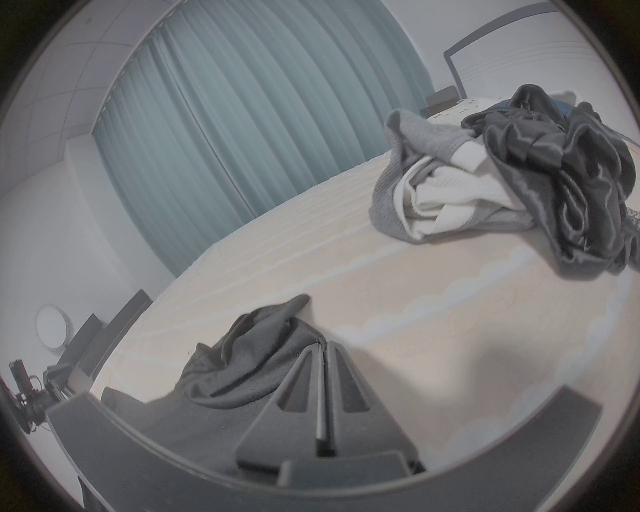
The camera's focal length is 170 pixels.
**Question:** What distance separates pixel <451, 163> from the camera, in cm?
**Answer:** 10.9 centimeters

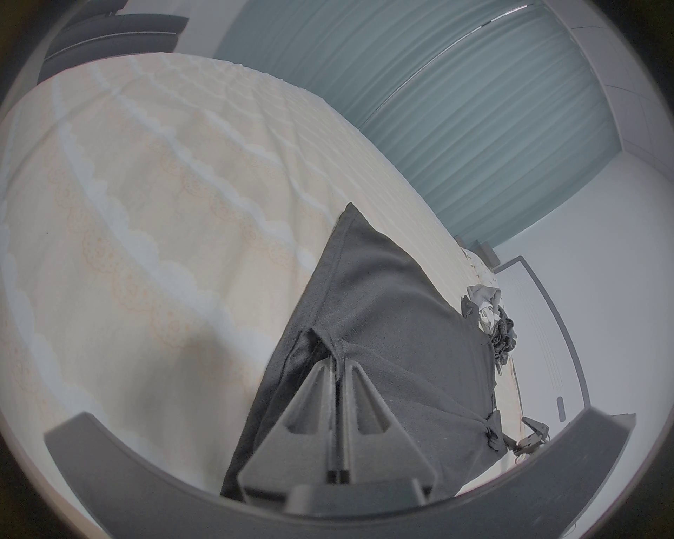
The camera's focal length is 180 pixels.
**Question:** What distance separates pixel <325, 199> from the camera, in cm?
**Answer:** 21.0 centimeters

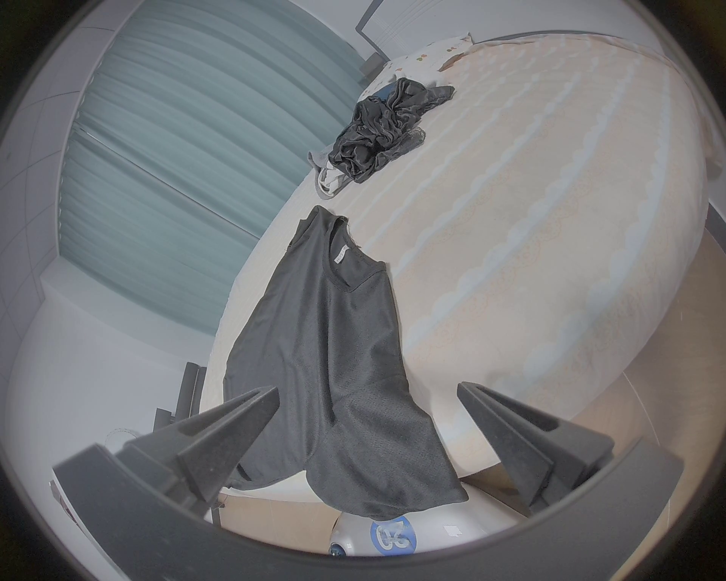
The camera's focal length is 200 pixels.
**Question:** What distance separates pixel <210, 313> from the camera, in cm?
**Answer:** 203.8 centimeters

